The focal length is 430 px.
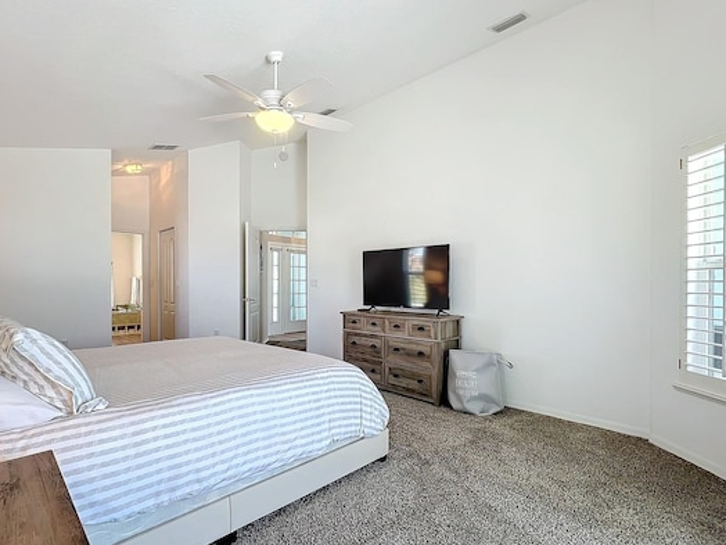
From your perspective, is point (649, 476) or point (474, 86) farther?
point (474, 86)

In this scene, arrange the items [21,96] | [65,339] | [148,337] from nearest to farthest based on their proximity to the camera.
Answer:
1. [21,96]
2. [65,339]
3. [148,337]

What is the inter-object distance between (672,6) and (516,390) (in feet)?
9.98

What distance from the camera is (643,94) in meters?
3.19

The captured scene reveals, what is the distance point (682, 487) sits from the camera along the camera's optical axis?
238 cm

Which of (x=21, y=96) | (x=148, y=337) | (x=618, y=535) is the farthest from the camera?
(x=148, y=337)

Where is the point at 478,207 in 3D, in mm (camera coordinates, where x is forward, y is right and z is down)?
(4119, 1093, -619)

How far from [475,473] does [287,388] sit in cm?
127

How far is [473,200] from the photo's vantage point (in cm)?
416

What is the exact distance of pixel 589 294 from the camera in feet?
11.3

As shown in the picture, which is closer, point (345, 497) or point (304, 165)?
point (345, 497)

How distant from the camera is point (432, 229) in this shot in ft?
14.7

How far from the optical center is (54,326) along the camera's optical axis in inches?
215

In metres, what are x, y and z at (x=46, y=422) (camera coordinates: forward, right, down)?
(1.48, -1.14, 0.54)

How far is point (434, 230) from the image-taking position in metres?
4.46

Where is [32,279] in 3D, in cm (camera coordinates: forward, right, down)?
(535, -431, 9)

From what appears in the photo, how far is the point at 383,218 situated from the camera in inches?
195

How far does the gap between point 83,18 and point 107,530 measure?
3.29 m

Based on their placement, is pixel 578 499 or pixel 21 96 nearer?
pixel 578 499

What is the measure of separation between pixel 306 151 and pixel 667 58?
428 centimetres

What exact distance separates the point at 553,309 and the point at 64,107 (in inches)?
203

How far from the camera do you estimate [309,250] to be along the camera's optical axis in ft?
19.0

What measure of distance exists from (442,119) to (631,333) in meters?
2.61
